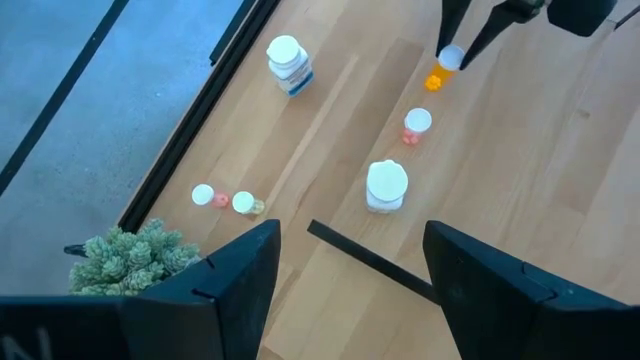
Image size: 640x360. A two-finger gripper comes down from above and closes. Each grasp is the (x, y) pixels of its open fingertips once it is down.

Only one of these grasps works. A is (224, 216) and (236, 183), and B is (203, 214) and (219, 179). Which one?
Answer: B

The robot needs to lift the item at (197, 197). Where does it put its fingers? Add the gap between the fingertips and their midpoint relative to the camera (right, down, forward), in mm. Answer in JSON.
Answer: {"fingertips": [[207, 214], [218, 181]], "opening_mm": 46, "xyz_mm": [-148, 19, 435]}

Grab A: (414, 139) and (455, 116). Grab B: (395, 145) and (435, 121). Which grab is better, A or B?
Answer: B

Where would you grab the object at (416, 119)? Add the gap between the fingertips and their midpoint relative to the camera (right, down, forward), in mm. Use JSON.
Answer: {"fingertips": [[395, 121], [433, 137]], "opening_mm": 47, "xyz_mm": [106, -63, 377]}

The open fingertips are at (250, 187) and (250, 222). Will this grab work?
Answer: Yes

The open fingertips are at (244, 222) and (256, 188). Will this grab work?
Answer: Yes

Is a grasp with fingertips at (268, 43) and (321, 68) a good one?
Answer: Yes

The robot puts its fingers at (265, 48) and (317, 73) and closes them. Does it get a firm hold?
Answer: Yes

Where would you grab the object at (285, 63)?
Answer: [[264, 74], [314, 53]]

